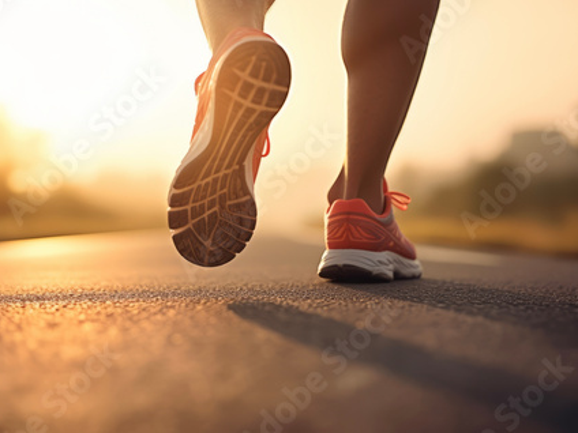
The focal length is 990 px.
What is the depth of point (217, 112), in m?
1.087
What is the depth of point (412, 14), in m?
1.186
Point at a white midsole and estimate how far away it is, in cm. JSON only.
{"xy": [209, 125], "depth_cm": 109.1}
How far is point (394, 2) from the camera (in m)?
1.180
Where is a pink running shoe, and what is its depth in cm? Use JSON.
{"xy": [226, 147], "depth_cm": 110.4}
